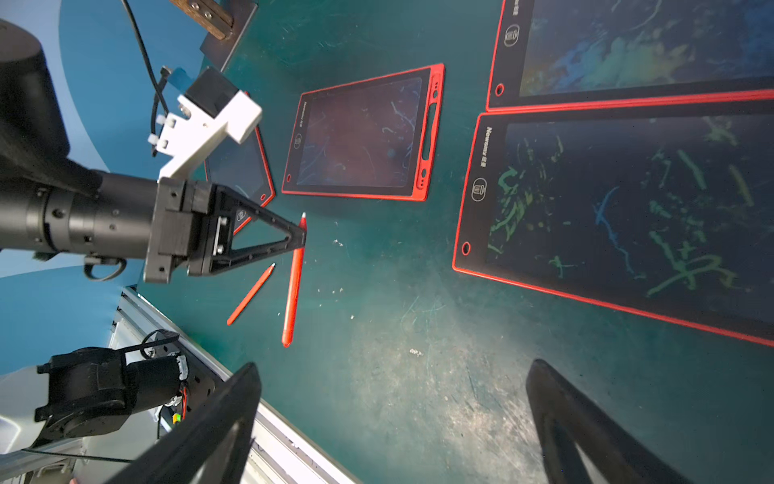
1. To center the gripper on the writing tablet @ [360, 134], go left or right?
It's left for the writing tablet @ [360, 134].
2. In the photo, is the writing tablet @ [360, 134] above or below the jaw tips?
In the photo, the writing tablet @ [360, 134] is above the jaw tips.
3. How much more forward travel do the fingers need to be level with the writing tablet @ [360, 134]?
29.2 cm from the fingertips.
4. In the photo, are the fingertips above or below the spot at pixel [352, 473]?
In the photo, the fingertips are above the spot at pixel [352, 473].
